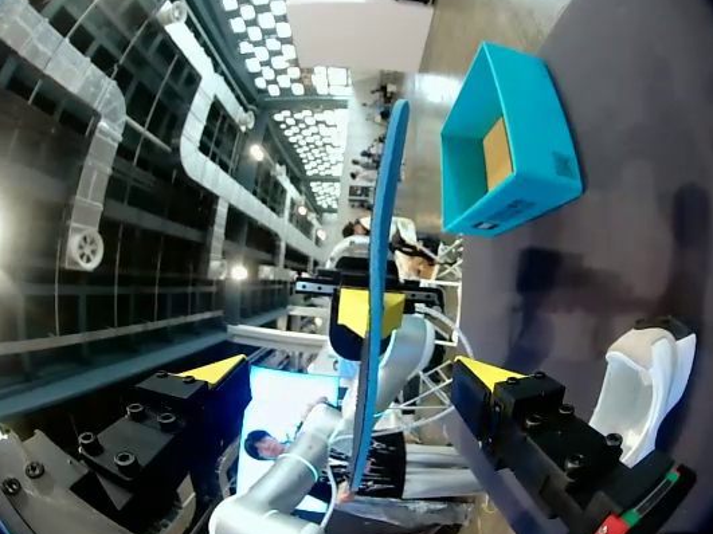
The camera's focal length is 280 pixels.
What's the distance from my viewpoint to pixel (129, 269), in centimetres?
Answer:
393.1 centimetres
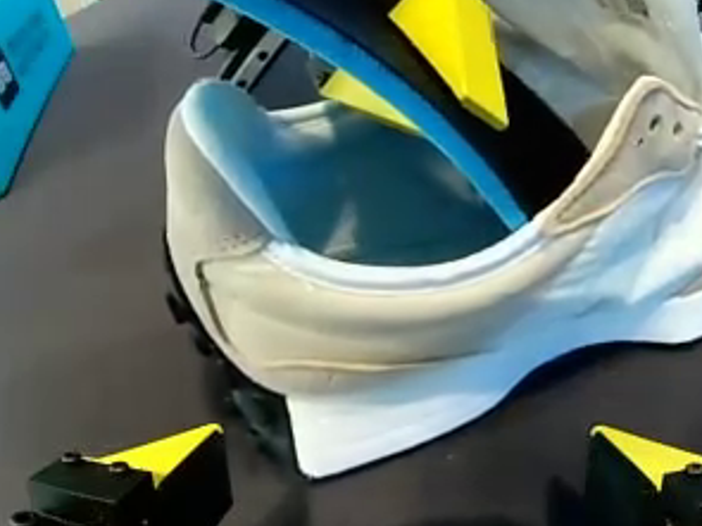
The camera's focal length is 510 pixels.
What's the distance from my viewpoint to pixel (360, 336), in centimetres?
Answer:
12.5 centimetres
